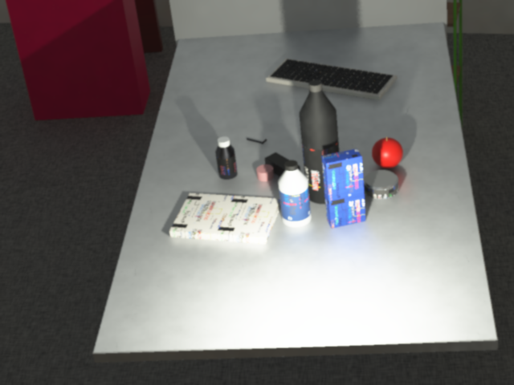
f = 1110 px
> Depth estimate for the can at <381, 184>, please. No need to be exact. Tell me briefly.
I'd say 9 feet.
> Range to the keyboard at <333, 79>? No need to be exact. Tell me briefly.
About 10 feet from the camera.
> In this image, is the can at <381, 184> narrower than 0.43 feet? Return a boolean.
true
